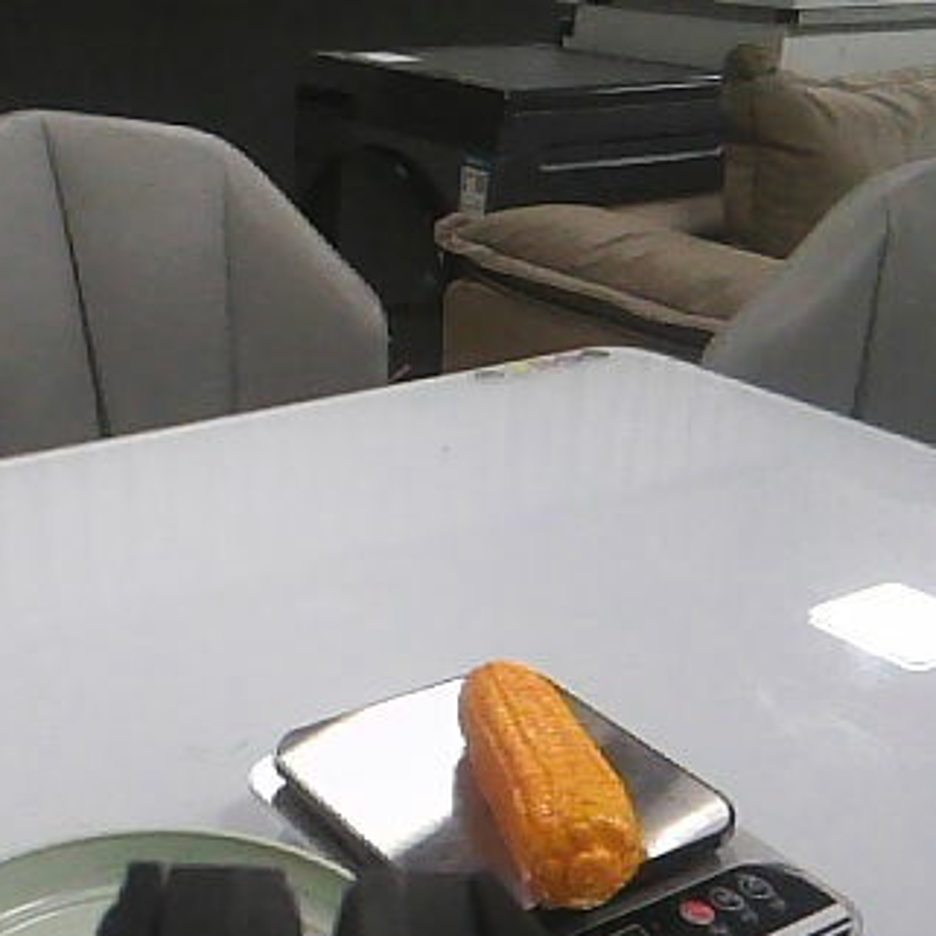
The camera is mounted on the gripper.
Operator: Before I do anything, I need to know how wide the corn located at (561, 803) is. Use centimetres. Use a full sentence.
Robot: The corn located at (561, 803) has a width of 4.2 cm.
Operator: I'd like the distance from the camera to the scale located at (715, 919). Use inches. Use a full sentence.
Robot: Relative to the camera, the scale located at (715, 919) sits at a depth of 19.7 in.
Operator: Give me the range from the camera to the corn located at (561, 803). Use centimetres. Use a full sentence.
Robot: Along the camera's viewing axis, the corn located at (561, 803) is 47.1 cm out.
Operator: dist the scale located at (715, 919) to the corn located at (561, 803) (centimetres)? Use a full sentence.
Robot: Between the scale located at (715, 919) and the corn located at (561, 803), the distance is 7.9 cm.
